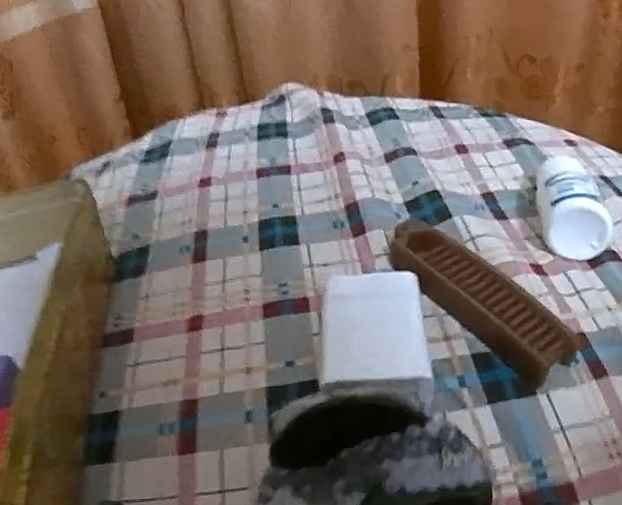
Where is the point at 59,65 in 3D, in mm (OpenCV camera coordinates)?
(-287, -233, 499)

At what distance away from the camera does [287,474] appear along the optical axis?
0.413ft

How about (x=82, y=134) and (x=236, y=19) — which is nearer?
(x=236, y=19)

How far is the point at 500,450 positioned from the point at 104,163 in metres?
0.317

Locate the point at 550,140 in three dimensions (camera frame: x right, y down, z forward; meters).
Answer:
(0.157, -0.083, 0.301)

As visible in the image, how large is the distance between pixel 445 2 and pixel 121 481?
531 mm

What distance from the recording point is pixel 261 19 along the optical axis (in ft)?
1.524

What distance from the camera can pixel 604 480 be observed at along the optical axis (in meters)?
0.135

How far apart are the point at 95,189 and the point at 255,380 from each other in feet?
0.655

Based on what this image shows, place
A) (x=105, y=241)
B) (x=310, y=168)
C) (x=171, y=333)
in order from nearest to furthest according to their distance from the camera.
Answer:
(x=171, y=333)
(x=105, y=241)
(x=310, y=168)

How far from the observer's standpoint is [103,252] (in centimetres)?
23.8

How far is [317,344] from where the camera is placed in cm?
19.9

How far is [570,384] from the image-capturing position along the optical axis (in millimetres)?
167

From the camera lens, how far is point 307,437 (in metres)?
0.124

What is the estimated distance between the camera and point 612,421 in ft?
0.498

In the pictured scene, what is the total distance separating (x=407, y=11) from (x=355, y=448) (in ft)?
1.471

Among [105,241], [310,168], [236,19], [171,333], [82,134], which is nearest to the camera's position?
[171,333]

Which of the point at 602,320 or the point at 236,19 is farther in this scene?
the point at 236,19

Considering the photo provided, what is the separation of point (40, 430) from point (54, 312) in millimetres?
48

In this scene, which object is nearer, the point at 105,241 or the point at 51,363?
the point at 51,363

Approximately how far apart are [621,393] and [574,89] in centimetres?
58.7

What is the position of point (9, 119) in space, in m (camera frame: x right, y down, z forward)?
(-0.338, -0.171, 0.479)

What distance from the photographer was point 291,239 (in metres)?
0.252
